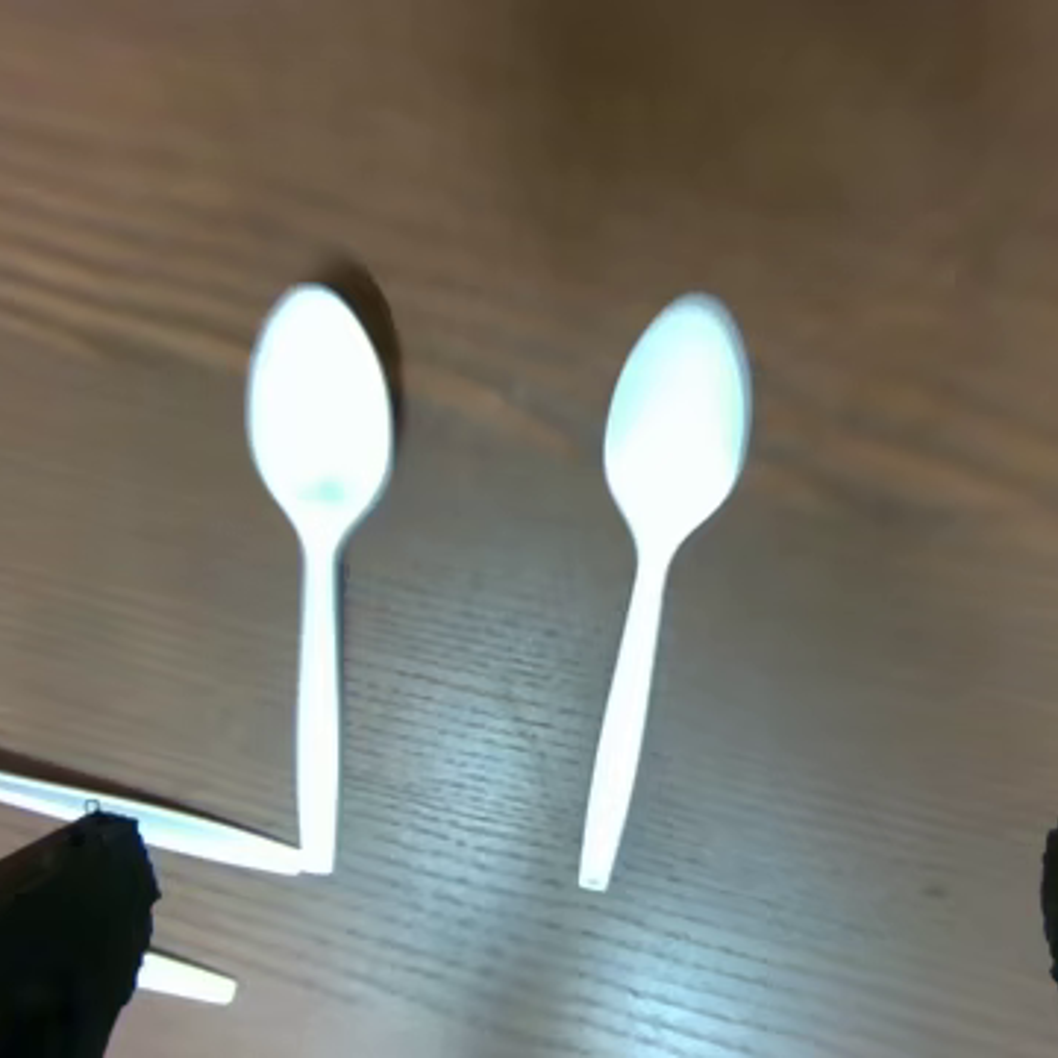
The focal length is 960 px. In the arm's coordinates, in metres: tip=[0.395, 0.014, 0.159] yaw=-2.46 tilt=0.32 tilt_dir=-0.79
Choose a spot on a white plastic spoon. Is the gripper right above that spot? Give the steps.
White plastic spoon: pixel (321, 427)
Spot straight below the gripper: (605, 567)
Offset right in the image ≈ -0.076 m
Offset up in the image ≈ 0.038 m
Image right, in the arm's axes = (cos(yaw), sin(yaw)) = (cos(-2.46), sin(-2.46)) = (-0.777, -0.630)
Image up, in the arm's axes = (-sin(yaw), cos(yaw)) = (0.630, -0.777)
Move = offset right * image right + offset up * image up = -0.076 * (-0.777, -0.630) + 0.038 * (0.630, -0.777) = (0.083, 0.018) m
Goal = tip + move = (0.395, 0.014) + (0.083, 0.018) = (0.478, 0.032) m
Length of the move = sqrt(0.083^2 + 0.018^2) = 0.085 m
Lined up (within 0.02 m)? 0.085 >= 0.02, so no
